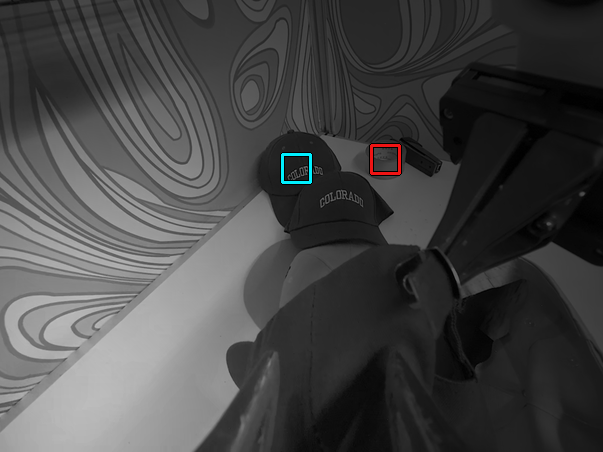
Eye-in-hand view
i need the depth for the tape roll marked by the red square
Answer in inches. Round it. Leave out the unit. 25
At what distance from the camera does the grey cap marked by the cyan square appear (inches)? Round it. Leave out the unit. 21
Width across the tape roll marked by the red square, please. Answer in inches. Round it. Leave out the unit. 4
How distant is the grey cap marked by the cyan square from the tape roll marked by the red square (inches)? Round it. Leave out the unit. 9
